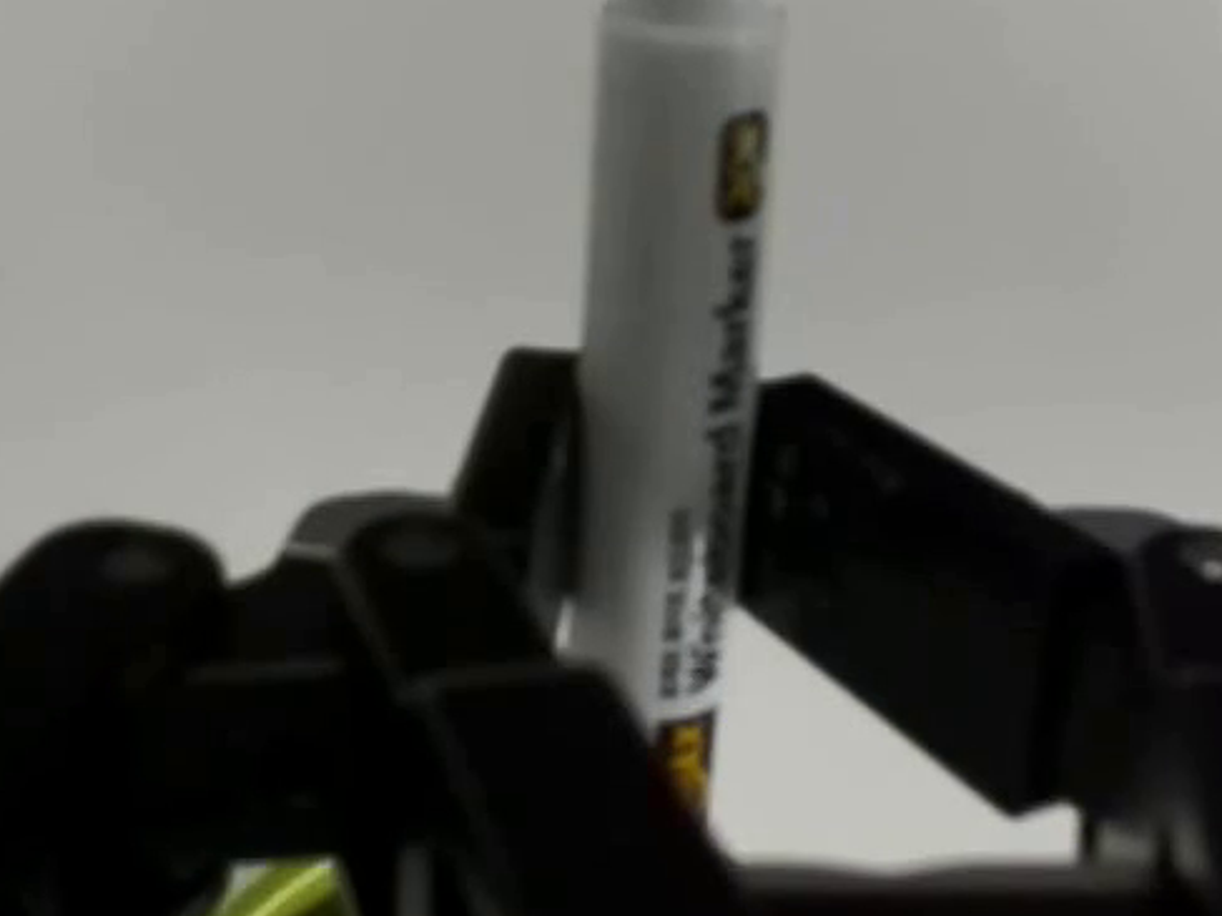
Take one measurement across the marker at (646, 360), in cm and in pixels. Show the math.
True span ≈ 1.4 cm
Endpoints: (581, 356), (754, 368)
Span in the image = sqrt((754 - 581)^2 + (368 - 356)^2) = 173 px
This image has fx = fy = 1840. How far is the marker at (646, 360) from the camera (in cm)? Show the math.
Depth = focal length * true span / span in the image = 1840 * 1.4 / 173 = 14.9 cm
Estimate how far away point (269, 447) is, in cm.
29.5
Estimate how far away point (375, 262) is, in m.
0.312
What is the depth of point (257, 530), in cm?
29.0
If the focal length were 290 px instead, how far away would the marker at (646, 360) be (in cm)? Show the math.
Depth = focal length * true span / span in the image = 290 * 1.4 / 173 = 2.3 cm
